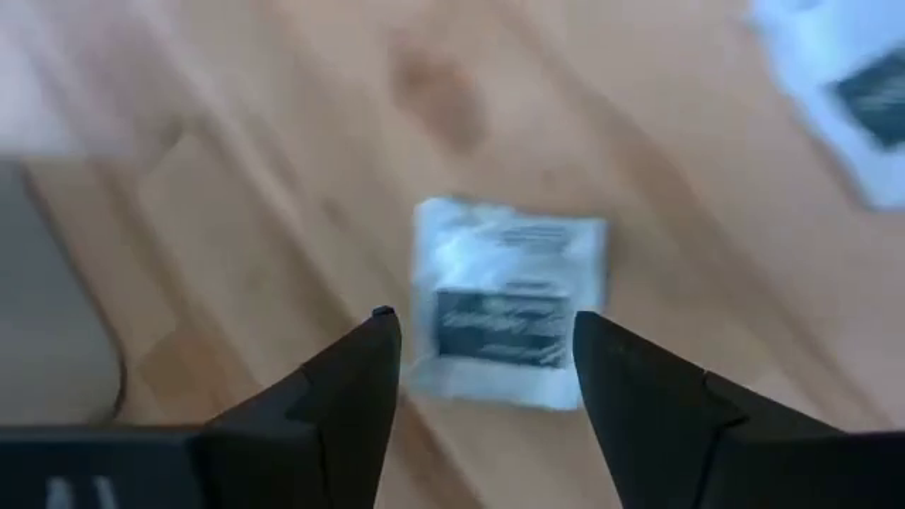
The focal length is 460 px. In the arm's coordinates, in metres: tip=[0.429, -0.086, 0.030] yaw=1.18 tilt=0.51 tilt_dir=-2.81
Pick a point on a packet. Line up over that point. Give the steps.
Packet: pixel (506, 275)
Going straight down, the gripper lands at: (512, 330)
Offset right in the image: about -0.001 m
Offset up in the image: about 0.015 m
Image right, in the arm's axes = (cos(yaw), sin(yaw)) = (cos(1.18), sin(1.18)) = (0.381, 0.925)
Image up, in the arm's axes = (-sin(yaw), cos(yaw)) = (-0.925, 0.381)
Move = offset right * image right + offset up * image up = -0.001 * (0.381, 0.925) + 0.015 * (-0.925, 0.381) = (-0.014, 0.005) m
Goal = tip + move = (0.429, -0.086) + (-0.014, 0.005) = (0.415, -0.081) m
Distance to move = sqrt((-0.014)^2 + 0.005^2) = 0.015 m
Already lined up (within 0.02 m)? 0.015 < 0.02, so yes
